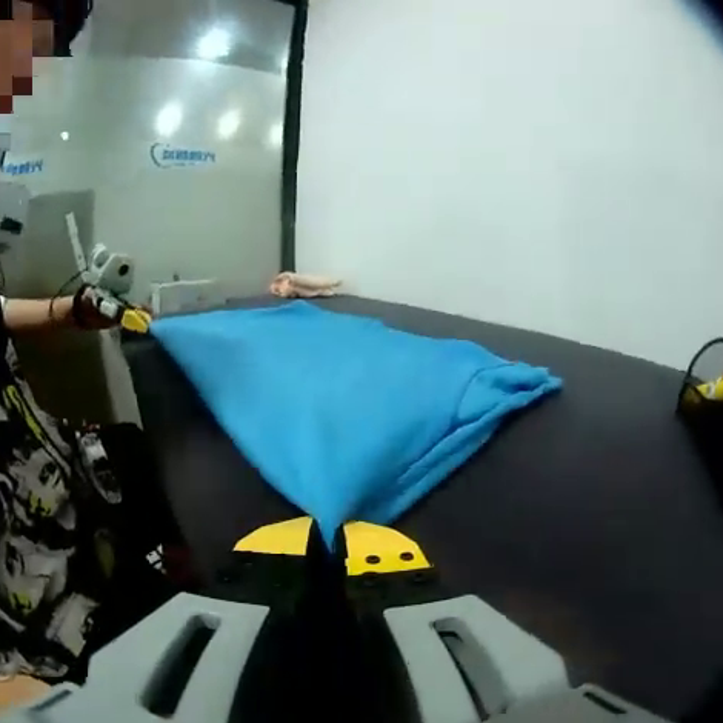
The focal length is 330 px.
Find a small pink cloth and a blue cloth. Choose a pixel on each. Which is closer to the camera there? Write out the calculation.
Small pink cloth: pixel (288, 285), depth ≈ 90.7 cm
Blue cloth: pixel (314, 414), depth ≈ 20.4 cm
Compare the depths: 20.4 < 90.7
Closer: blue cloth
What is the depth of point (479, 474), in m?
0.166
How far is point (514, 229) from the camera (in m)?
0.575
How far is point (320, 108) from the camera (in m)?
0.946
